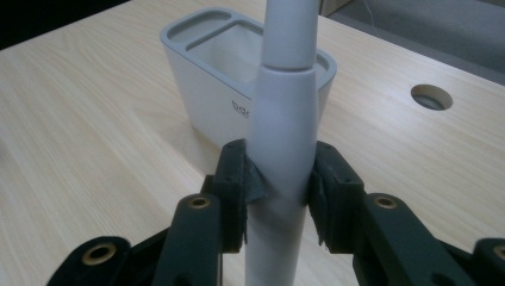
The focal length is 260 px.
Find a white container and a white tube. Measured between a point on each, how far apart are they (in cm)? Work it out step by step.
White container: pixel (211, 41), depth ≈ 22.8 cm
White tube: pixel (282, 128), depth ≈ 8.1 cm
Gap across the image ≈ 9.7 cm
Depth gap = 22.8 - 8.1 = 14.7 cm
Straight-line distance = √(gap across the image² + depth gap²) = √(9.7² + 14.7²) = 17.6 cm
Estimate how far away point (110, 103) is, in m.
0.332
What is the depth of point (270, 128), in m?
0.083
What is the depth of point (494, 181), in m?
0.259
